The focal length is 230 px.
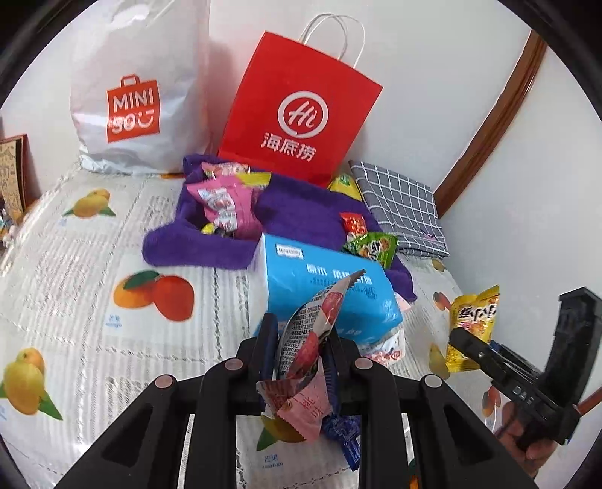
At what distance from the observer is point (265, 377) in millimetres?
75

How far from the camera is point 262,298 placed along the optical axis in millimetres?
186

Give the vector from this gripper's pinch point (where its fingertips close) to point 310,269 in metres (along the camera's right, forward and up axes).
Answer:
(0.012, 0.081, 0.028)

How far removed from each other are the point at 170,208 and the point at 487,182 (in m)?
0.83

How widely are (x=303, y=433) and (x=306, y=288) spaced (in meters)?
0.12

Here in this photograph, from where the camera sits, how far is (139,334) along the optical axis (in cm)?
15.5

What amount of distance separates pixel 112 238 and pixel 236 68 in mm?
366

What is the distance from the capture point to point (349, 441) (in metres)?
0.14

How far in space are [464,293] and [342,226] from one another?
51.9cm

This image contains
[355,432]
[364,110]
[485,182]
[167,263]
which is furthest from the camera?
[485,182]

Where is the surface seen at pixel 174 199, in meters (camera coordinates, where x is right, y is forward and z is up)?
(-0.173, 0.285, 0.087)

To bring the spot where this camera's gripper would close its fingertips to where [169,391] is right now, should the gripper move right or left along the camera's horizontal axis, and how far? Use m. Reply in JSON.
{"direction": "left", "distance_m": 0.041}

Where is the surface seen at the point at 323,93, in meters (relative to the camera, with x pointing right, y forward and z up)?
(0.043, 0.301, 0.270)

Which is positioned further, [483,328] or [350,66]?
[350,66]

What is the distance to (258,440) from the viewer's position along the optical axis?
5.38 inches

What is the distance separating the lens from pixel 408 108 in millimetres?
432

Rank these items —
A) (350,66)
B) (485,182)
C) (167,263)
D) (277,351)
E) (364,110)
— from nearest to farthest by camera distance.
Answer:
(277,351), (167,263), (350,66), (364,110), (485,182)

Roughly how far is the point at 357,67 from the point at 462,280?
677mm

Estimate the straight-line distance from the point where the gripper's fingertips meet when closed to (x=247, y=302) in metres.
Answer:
0.11

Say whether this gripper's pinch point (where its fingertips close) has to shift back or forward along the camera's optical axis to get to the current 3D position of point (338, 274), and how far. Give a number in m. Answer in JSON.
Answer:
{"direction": "forward", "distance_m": 0.092}

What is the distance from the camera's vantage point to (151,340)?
158 mm

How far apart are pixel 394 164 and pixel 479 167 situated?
33.4 cm

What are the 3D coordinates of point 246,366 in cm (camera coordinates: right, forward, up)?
(-1.8, 7.5, -3.7)

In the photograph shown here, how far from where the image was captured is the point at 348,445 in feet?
0.47

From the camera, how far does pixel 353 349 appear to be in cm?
8.6

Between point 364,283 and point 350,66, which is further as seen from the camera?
point 350,66

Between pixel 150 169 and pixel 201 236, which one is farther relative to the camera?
pixel 150 169
